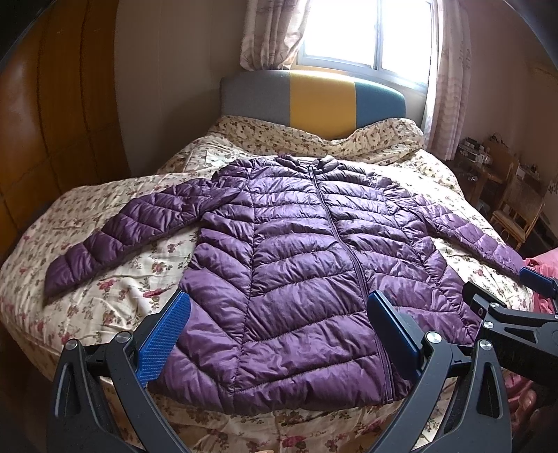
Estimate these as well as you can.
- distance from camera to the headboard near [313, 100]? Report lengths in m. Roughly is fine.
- The depth is 1.00 meters.
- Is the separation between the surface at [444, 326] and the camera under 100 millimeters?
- no
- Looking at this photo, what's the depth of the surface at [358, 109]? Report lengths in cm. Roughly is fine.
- Depth: 103 centimeters.
